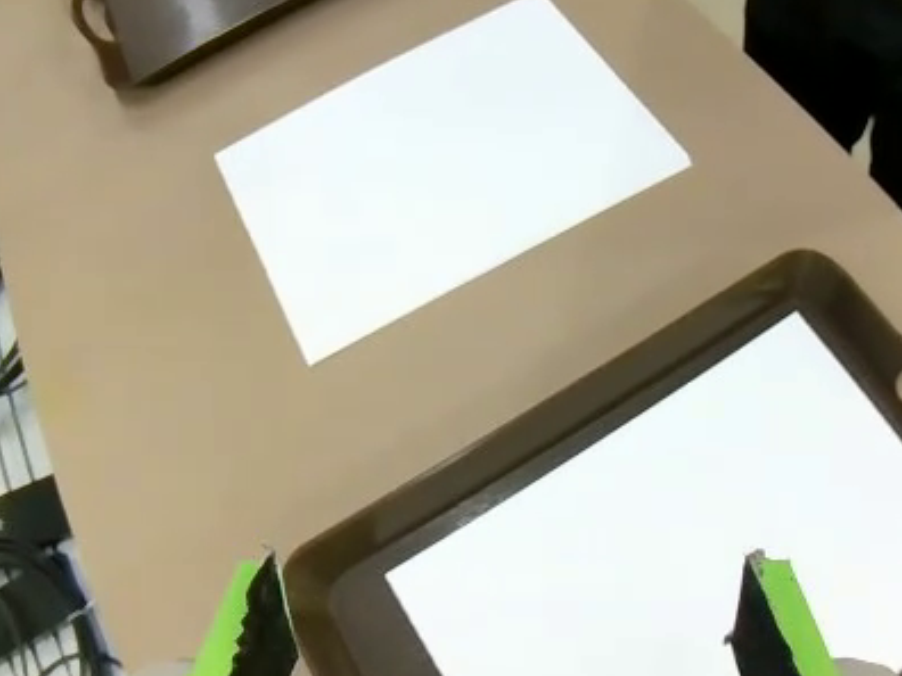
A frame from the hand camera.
Find the distance between the sheet near column 449, row 162 and the camera. Roughly is fine. Tell me briefly.
Answer: 58 centimetres from the camera.
longest dimension the sheet near column 449, row 162
Roughly is fine. Answer in a sentence.
Answer: I make the sheet near column 449, row 162 about 30 centimetres.
